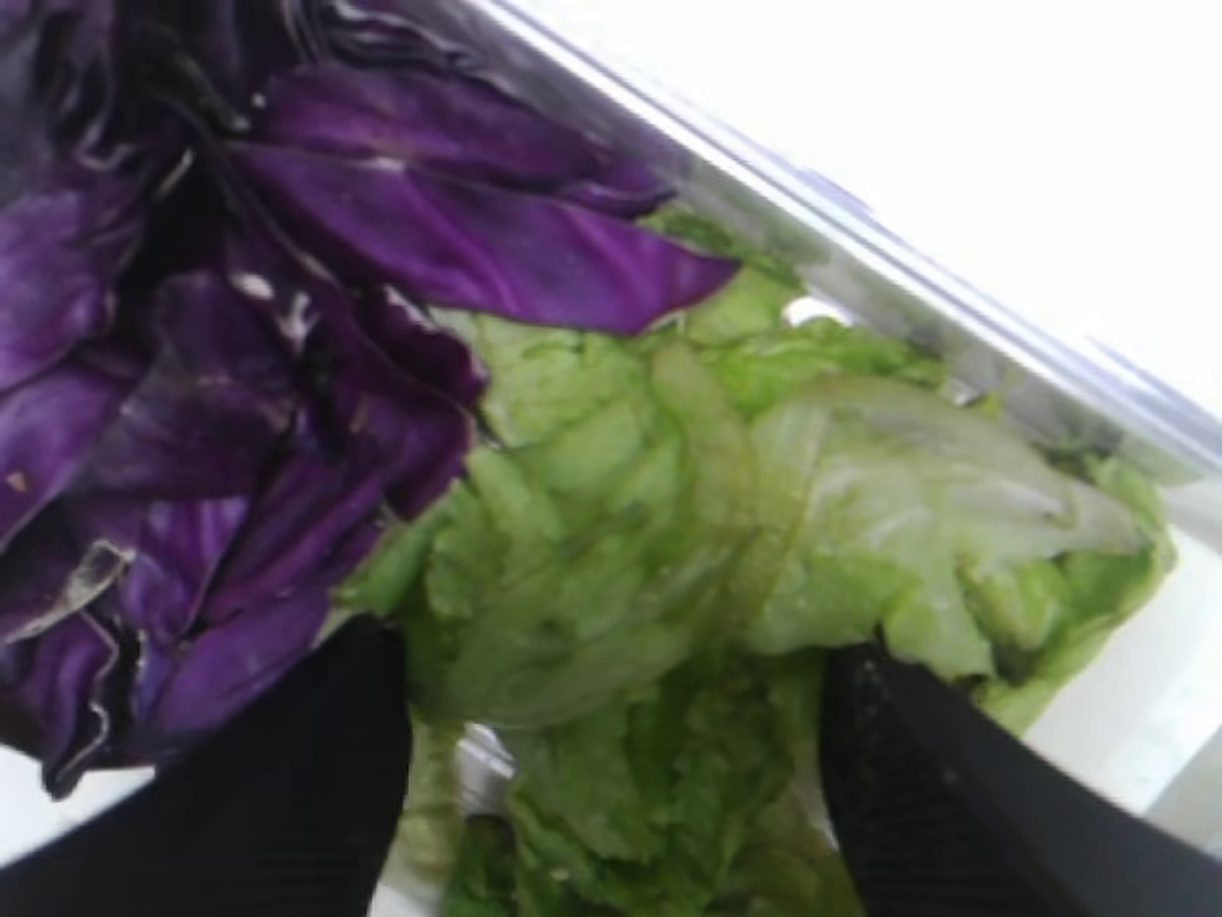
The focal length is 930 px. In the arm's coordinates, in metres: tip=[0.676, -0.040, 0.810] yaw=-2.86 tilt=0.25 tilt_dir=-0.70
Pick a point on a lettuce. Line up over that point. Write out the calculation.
Lettuce: pixel (766, 556)
Where the gripper would land: (617, 678)
Offset right in the image ≈ 0.018 m
Offset up in the image ≈ 0.019 m
Image right, in the arm's axes = (cos(yaw), sin(yaw)) = (cos(-2.86), sin(-2.86)) = (-0.961, -0.278)
Image up, in the arm's axes = (-sin(yaw), cos(yaw)) = (0.278, -0.961)
Move = offset right × image right + offset up × image up = 0.018 × (-0.961, -0.278) + 0.019 × (0.278, -0.961) = (-0.012, -0.023) m
Target = tip + move = (0.676, -0.040) + (-0.012, -0.023) = (0.664, -0.063) m
Distance to move = √((-0.012)² + (-0.023)²) = 0.026 m
Lined up already (within 0.02 m)? 0.026 ≥ 0.02, so no
